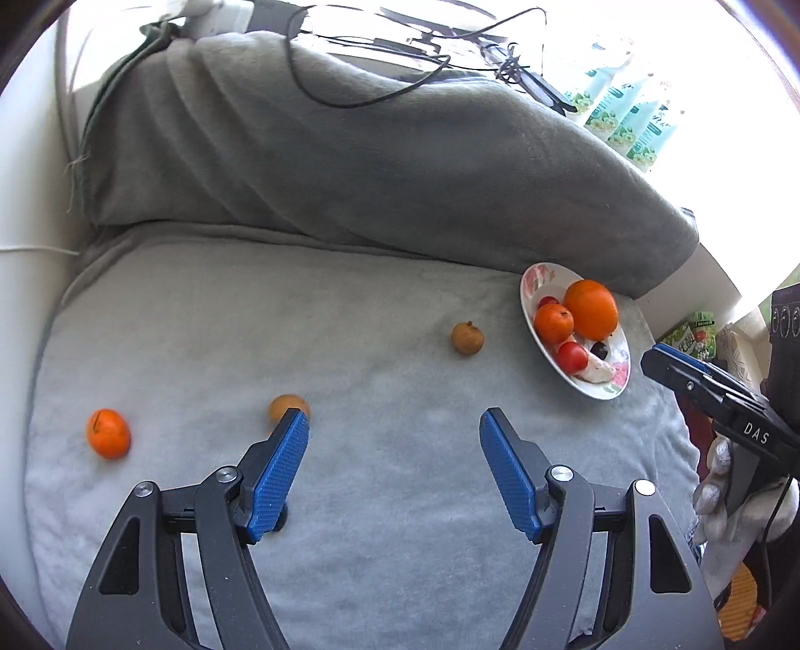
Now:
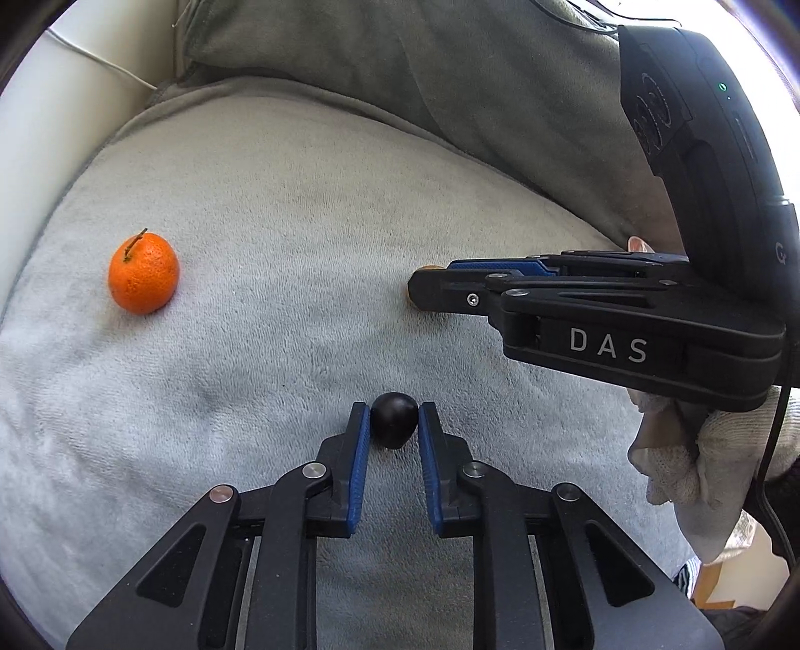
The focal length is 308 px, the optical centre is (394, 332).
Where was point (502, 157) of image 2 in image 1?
[368, 239]
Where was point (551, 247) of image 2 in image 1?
[421, 322]
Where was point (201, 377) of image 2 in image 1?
hidden
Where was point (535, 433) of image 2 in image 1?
[398, 504]
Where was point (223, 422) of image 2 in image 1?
hidden
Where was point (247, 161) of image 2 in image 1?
[154, 324]
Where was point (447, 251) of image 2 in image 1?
[306, 368]
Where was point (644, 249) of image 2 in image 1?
[553, 271]
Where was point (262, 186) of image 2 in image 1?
[166, 347]
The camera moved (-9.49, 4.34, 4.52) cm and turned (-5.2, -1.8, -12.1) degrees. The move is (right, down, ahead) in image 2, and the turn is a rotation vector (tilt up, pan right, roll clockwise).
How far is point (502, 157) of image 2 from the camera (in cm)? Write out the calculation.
Same point in image 1: (368, 239)
Lens distortion: too large to triangulate
Estimated depth ≈ 24.2 cm
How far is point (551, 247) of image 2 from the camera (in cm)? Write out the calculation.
Same point in image 1: (421, 322)
Lens distortion: too large to triangulate
Estimated depth ≈ 23.0 cm
